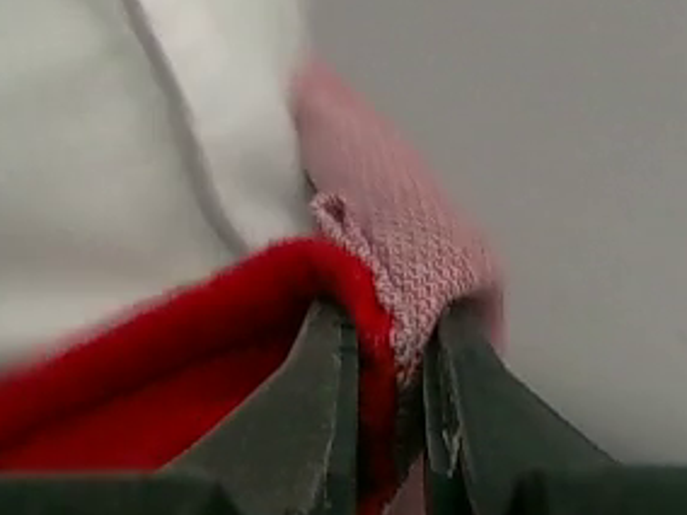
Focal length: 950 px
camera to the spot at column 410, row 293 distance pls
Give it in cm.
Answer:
12.5
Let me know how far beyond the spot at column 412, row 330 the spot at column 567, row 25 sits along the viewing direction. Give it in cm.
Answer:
48.5
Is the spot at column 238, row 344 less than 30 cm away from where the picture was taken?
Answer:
yes
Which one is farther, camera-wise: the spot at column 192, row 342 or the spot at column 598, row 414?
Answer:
spot at column 598, row 414
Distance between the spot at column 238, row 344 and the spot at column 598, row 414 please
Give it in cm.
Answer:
74.2
